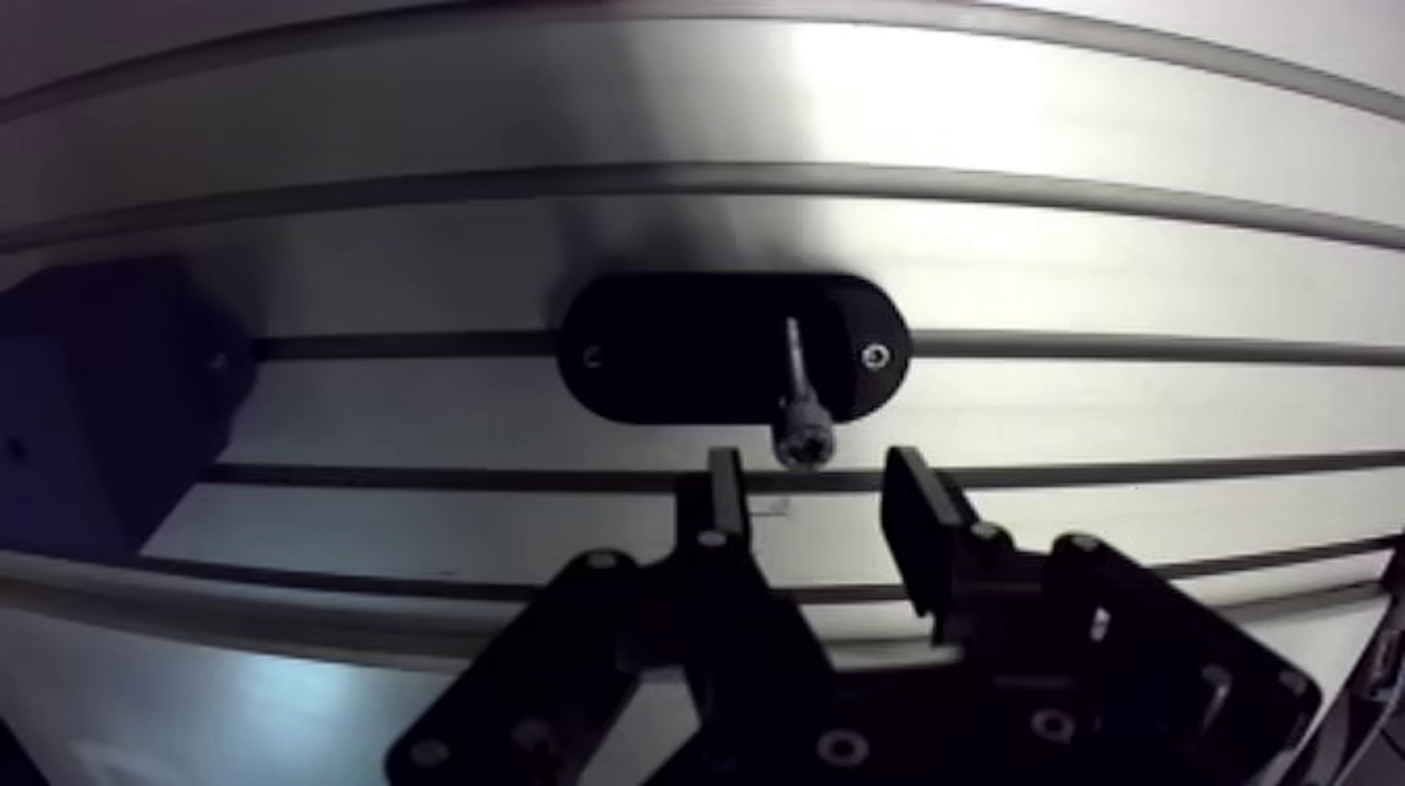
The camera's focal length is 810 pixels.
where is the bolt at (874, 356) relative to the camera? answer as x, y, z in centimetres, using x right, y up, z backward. [6.0, 1.3, -23.1]
